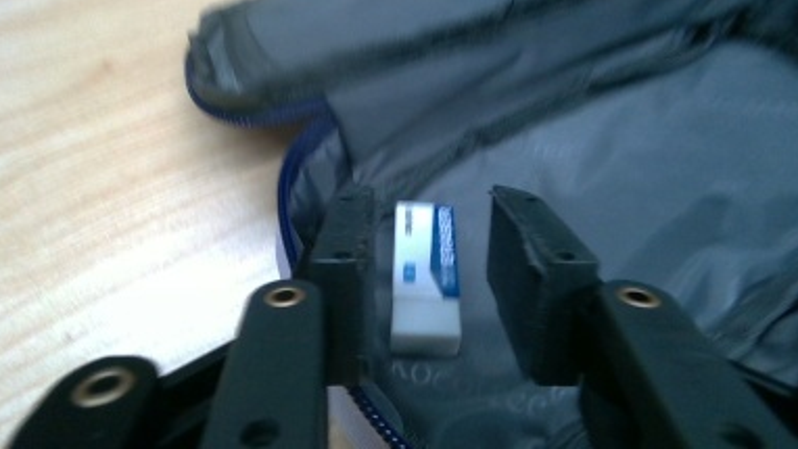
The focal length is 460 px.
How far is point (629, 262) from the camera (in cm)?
13.8
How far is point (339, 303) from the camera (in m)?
0.074
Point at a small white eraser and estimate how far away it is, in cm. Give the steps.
Pixel: (427, 328)
Edges: (426, 203), (426, 356)
Size in the image = 356 - 203 = 153 px
Real size ≈ 4.2 cm
Distance = focal length × real size / size in the image = 460 × 4.2 / 153 = 12.6 cm
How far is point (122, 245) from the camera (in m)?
0.152
